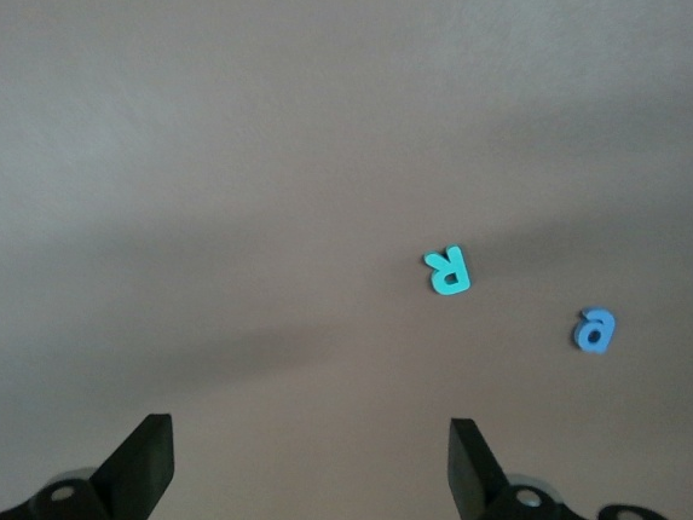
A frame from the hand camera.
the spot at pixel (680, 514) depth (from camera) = 399 mm
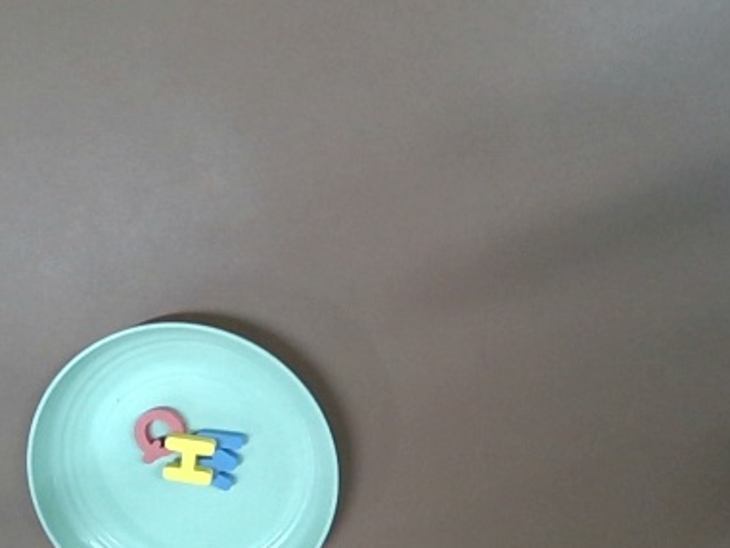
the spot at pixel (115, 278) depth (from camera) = 463 mm
